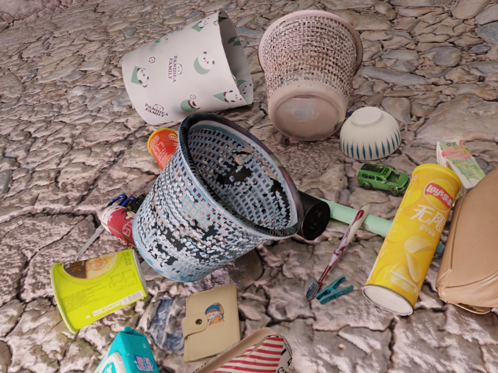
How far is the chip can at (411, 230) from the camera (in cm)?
66.3
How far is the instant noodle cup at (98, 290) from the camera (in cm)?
74.8
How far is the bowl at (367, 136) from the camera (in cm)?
91.1
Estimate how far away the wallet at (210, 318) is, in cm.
69.0
